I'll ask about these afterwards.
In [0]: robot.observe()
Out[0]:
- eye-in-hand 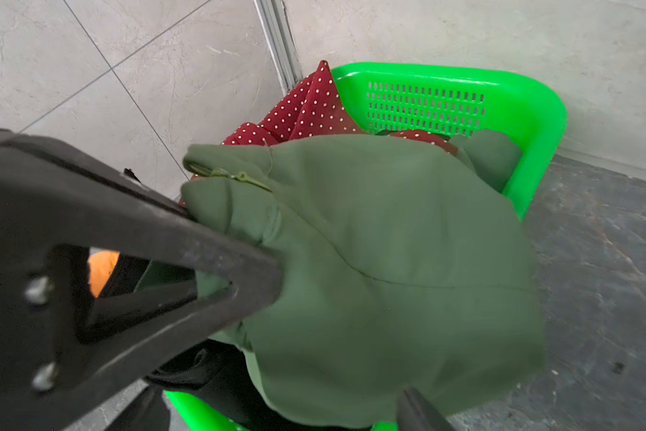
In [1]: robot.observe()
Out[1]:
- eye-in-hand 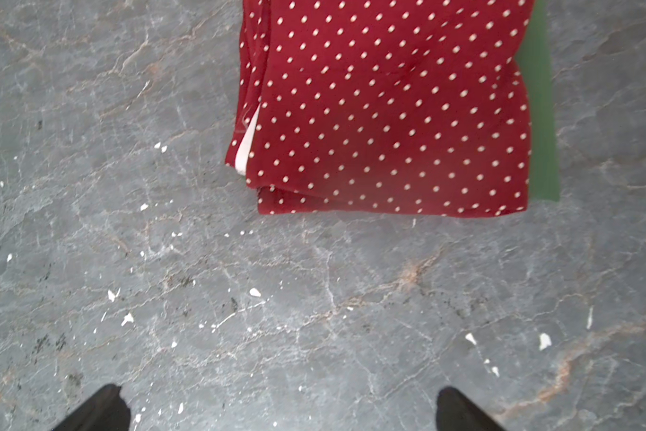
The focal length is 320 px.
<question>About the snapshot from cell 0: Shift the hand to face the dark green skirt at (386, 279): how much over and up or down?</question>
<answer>0.043 meters to the right and 0.007 meters up.</answer>
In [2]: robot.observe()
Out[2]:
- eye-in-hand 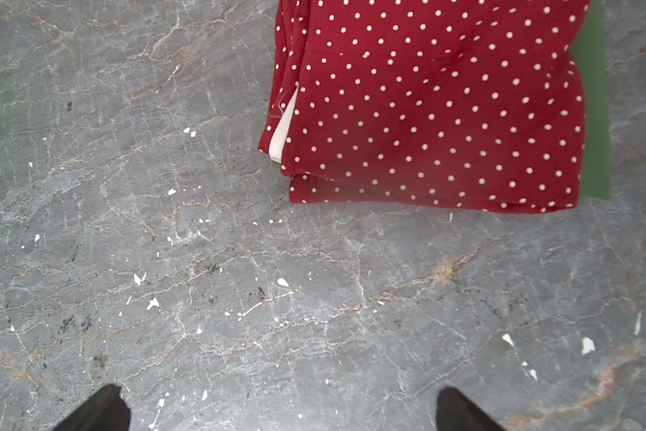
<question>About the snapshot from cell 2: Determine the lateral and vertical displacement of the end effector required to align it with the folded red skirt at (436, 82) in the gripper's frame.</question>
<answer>Adjust 0.093 meters to the right and 0.070 meters up.</answer>
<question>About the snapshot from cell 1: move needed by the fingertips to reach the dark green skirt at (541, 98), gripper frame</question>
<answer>0.196 meters to the right, 0.057 meters up and 0.195 meters forward, gripper frame.</answer>
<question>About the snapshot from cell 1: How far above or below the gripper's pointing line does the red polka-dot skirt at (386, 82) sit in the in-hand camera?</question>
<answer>Jog 0.070 meters up.</answer>
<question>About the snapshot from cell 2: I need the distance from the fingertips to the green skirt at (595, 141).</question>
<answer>roughly 0.277 meters</answer>
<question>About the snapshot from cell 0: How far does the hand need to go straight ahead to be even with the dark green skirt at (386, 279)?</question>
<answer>Roughly 0.048 meters ahead of the tips.</answer>
